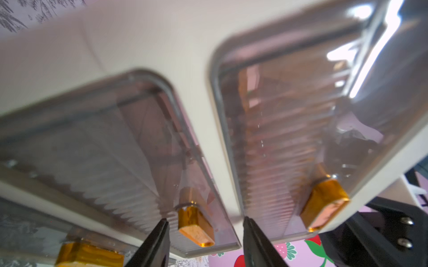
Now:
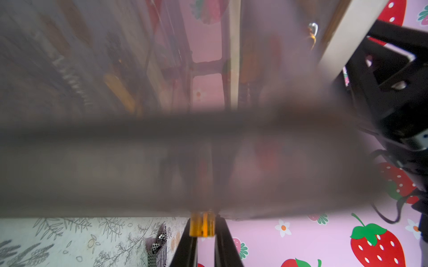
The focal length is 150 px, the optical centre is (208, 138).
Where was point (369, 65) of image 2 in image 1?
moved
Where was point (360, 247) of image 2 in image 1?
out of view
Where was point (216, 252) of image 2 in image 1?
on the gripper
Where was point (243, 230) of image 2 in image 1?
out of view
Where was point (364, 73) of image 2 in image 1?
moved
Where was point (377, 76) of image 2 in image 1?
moved
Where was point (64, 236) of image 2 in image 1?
out of view
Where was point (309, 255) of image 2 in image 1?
out of view
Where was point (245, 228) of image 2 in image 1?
out of view
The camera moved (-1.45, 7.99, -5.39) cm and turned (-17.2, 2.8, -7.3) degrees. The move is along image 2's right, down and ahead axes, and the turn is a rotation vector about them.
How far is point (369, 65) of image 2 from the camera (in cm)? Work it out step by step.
In image 1: it moved, so can't triangulate
Estimated depth ≈ 13.3 cm
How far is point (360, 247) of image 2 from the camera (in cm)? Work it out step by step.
In image 1: out of view, so can't triangulate
Estimated depth ≈ 56.4 cm
